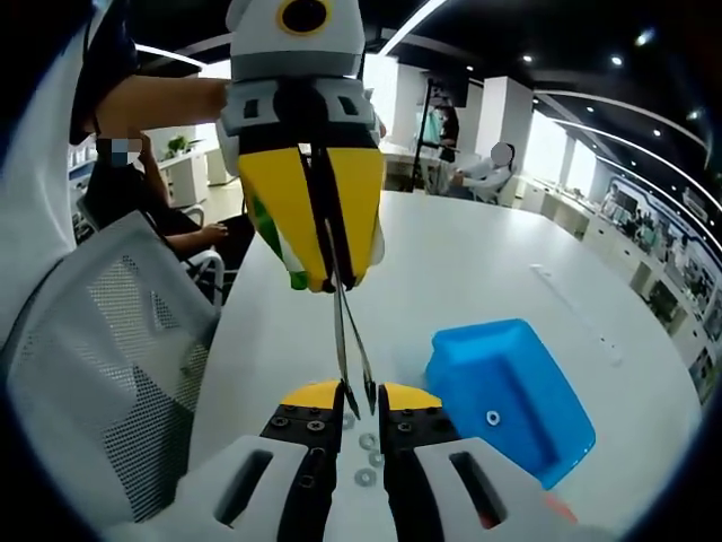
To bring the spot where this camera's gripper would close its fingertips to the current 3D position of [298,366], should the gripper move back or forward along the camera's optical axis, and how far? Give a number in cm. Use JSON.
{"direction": "forward", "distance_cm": 8.7}

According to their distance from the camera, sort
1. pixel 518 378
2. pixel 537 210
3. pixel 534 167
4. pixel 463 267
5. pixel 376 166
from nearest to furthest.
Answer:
pixel 376 166, pixel 518 378, pixel 463 267, pixel 537 210, pixel 534 167

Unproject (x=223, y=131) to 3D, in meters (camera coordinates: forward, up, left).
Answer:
(0.074, 0.060, 0.058)

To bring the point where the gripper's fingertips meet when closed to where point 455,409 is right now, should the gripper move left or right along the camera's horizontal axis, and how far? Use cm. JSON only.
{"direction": "right", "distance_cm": 7.1}

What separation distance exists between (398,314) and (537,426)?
21.4cm

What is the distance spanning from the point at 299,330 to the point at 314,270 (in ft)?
0.661

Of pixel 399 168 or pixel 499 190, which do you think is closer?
pixel 499 190

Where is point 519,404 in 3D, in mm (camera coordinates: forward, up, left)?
(181, -133, -162)

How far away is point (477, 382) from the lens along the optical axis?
0.208m

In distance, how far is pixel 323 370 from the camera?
0.698 feet

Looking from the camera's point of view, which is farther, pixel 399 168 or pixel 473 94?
pixel 473 94

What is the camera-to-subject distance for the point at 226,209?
2.449 m

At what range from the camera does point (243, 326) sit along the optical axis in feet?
0.798

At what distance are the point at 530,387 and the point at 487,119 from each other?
454.8 centimetres

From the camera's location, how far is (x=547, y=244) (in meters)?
0.576

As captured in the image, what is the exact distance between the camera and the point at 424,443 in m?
0.062

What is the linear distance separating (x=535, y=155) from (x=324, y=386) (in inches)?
205.94

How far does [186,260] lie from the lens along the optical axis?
0.556m

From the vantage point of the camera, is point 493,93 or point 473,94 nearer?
point 493,93

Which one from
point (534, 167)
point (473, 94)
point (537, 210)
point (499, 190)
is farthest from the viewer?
point (534, 167)

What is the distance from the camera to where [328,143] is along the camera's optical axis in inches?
3.20

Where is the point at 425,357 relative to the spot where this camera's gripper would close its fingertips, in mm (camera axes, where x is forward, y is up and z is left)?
(111, -24, -63)

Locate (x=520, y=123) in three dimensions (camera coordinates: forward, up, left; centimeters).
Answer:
(282.1, 263.6, -273.4)

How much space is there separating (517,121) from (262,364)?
4656 mm

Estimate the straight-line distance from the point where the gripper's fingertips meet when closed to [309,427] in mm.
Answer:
61

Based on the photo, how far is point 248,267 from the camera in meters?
0.338

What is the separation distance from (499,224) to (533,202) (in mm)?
2647
